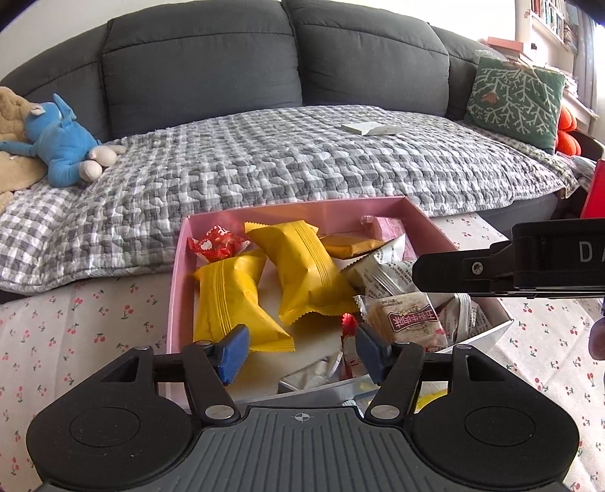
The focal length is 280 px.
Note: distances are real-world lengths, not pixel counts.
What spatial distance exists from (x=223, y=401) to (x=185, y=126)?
27.51 inches

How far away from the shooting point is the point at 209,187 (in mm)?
318

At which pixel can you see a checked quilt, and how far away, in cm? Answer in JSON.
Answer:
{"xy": [302, 159], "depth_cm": 35.3}

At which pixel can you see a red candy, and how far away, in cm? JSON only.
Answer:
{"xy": [213, 244], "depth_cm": 25.1}

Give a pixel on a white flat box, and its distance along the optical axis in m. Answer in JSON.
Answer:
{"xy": [371, 128], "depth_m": 0.440}

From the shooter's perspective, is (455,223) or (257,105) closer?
(455,223)

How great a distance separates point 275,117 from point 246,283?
532 mm

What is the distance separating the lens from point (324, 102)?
0.753 meters

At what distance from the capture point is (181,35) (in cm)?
53.9

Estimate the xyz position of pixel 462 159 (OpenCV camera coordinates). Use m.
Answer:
(0.276, -0.177, 0.412)

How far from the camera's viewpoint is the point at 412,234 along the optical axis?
12.10 inches

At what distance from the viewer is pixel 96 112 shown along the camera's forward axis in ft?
1.763

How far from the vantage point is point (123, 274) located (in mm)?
265

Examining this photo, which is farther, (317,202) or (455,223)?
(455,223)

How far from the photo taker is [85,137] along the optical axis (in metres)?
0.435

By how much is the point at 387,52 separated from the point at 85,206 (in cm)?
92.5

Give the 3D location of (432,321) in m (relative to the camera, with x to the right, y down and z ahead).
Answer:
(0.083, 0.039, 0.168)

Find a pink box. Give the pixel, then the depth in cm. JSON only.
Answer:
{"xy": [177, 273], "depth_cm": 21.1}

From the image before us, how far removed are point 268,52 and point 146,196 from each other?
2.043 ft

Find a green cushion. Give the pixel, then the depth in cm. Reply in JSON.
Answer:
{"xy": [518, 98], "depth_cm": 65.3}

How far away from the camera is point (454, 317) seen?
0.610 ft

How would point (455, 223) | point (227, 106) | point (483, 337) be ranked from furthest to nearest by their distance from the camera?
point (227, 106), point (455, 223), point (483, 337)

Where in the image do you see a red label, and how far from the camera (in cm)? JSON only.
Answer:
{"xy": [408, 318], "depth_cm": 16.8}
